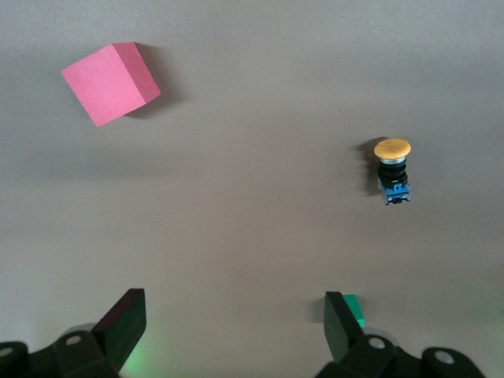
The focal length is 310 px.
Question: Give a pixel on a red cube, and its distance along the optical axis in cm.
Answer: (111, 83), 28.7 cm

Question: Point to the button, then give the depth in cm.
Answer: (393, 170), 35.7 cm

